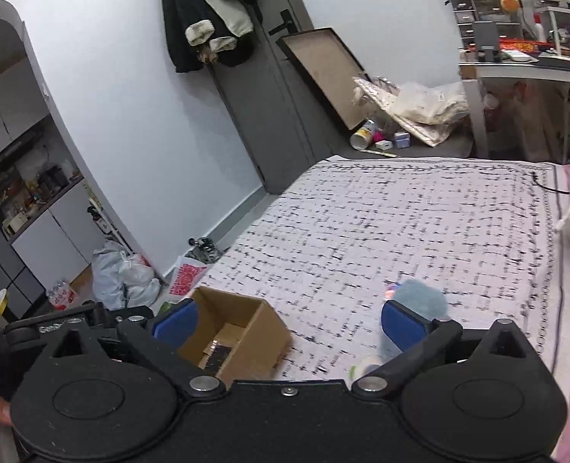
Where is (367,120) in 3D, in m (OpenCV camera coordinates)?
(0.275, -0.374, 0.884)

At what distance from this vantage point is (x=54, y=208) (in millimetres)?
1723

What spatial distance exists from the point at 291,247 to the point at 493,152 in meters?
0.650

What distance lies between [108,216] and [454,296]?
1565mm

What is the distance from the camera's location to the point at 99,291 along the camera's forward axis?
130.8cm

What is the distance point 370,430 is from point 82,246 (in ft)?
8.259

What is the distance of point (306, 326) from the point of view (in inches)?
15.45

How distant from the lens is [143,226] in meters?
1.289

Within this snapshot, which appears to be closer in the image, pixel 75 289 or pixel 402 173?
pixel 402 173

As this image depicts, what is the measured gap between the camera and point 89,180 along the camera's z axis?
1.106m

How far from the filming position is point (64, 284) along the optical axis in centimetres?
173.6

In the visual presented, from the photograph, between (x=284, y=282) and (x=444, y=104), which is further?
(x=444, y=104)

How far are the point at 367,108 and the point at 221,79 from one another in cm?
92.5

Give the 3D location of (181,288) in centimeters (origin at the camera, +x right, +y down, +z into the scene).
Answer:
(-45.8, 25.2, 119.9)

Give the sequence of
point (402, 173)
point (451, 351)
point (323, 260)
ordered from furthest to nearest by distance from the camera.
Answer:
point (402, 173) > point (323, 260) > point (451, 351)

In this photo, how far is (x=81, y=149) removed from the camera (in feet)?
3.275

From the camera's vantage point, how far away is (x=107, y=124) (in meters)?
1.062

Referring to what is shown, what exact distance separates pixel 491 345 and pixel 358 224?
47.2 cm

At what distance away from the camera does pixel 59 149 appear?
184.0 centimetres

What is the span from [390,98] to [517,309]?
0.717m

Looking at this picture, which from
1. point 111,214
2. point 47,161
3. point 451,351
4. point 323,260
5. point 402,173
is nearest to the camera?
point 451,351

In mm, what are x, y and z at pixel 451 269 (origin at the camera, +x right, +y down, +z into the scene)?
(228, 52, 344)

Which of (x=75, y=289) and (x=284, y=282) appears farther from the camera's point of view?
(x=75, y=289)
